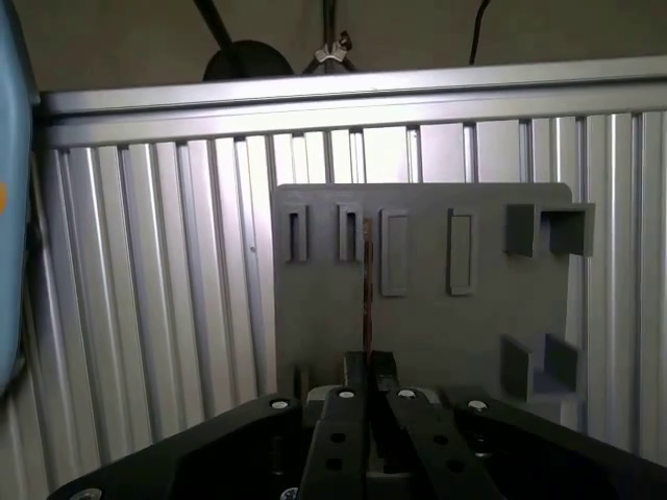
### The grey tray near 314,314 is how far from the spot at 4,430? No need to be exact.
24 cm

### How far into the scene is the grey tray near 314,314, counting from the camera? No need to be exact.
28 cm

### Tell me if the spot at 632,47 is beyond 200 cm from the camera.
no

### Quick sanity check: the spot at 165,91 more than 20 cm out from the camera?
yes

